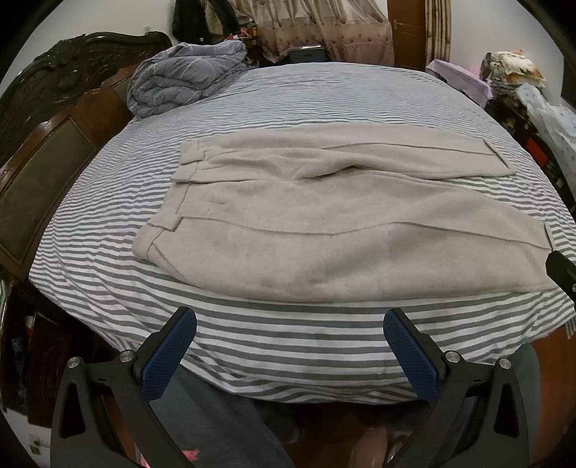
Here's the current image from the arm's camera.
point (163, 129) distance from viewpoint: 643 millimeters
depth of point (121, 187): 454 millimeters
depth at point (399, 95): 598 millimeters
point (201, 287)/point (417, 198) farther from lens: point (417, 198)
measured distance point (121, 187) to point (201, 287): 441 millimeters
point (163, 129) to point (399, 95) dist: 875 millimeters
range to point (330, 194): 331 millimeters
